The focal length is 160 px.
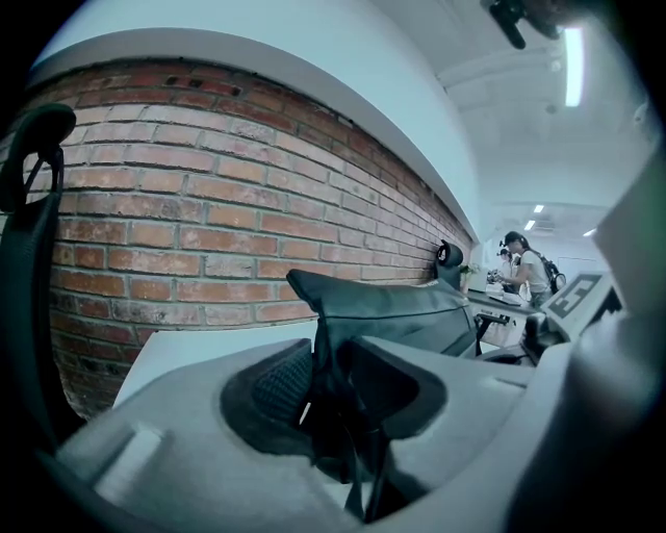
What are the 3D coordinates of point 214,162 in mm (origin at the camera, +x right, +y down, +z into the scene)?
(-269, -230, 271)

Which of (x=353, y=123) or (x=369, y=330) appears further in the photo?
(x=353, y=123)

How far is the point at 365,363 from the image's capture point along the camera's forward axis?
8.4cm

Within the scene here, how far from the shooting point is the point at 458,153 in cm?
83.5

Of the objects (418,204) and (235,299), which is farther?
(418,204)

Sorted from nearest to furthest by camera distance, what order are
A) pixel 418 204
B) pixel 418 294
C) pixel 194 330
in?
1. pixel 418 294
2. pixel 194 330
3. pixel 418 204

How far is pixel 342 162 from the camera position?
470 mm

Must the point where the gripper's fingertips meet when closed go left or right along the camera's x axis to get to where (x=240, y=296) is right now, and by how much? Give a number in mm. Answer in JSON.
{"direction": "left", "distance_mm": 232}

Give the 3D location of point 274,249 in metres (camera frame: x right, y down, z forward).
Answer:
(-0.149, -0.037, 0.384)

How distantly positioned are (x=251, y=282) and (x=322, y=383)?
32.8 centimetres

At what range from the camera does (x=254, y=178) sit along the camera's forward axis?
0.331 metres

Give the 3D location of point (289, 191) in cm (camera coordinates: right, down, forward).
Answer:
(-11.4, -19.3, 38.6)

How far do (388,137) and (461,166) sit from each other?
91.7 cm

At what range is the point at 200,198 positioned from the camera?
0.880 feet

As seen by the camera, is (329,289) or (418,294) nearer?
(329,289)

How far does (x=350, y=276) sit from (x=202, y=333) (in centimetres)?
46.5

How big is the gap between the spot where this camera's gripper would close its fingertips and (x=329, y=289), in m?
0.037

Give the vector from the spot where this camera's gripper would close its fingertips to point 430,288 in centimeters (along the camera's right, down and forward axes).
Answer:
(13.0, -1.8, 9.1)

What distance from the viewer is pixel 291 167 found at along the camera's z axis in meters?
0.379

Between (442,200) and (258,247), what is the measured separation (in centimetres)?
115.5

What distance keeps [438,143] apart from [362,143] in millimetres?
486

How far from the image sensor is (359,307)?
121mm

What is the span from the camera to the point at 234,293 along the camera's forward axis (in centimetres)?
33.8

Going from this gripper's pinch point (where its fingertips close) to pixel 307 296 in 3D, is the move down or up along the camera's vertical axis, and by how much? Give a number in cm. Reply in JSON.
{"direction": "up", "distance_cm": 2.9}

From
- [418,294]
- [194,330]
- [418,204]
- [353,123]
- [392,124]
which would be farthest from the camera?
[418,204]

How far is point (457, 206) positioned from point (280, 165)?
1.191m

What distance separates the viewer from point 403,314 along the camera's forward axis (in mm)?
135
